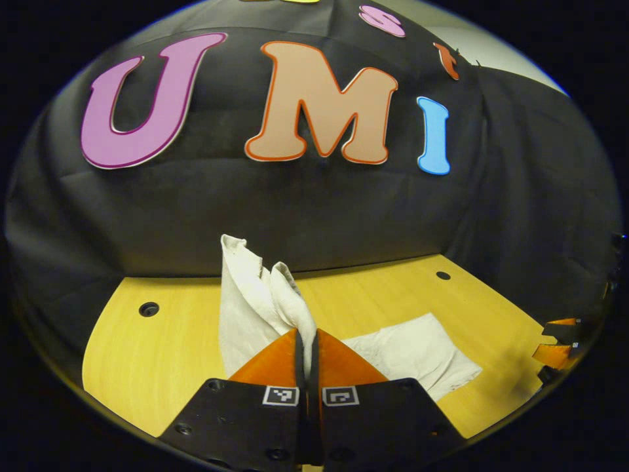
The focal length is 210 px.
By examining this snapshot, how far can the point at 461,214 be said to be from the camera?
2.152ft

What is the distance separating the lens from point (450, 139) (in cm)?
49.4

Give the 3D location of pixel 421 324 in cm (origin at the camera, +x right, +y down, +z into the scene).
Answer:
(22.9, 21.2, 36.7)

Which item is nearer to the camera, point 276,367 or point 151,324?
point 276,367

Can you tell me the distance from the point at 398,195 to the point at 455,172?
278mm

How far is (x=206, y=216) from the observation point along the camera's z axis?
37.0cm

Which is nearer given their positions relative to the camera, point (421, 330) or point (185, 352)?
point (185, 352)

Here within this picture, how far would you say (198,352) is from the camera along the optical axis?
0.271 m

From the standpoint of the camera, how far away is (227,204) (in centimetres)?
37.2

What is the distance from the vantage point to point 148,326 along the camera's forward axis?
0.286m

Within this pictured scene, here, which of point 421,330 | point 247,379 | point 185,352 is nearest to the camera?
point 247,379

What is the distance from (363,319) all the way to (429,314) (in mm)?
159

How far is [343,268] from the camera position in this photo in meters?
0.586

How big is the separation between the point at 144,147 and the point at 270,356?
0.396m

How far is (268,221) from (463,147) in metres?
0.693

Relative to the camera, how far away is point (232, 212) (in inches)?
15.13

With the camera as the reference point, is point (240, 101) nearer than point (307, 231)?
Yes

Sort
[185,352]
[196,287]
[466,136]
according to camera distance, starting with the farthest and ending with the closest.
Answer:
[466,136]
[196,287]
[185,352]

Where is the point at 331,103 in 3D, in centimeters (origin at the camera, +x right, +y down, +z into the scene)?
(3.5, -29.3, 33.4)

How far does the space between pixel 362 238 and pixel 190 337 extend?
47.0 cm

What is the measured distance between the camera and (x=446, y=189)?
1.854 feet

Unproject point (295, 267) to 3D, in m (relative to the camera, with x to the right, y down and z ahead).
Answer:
(-0.047, 0.090, 0.518)

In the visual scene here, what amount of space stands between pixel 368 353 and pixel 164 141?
0.547 metres
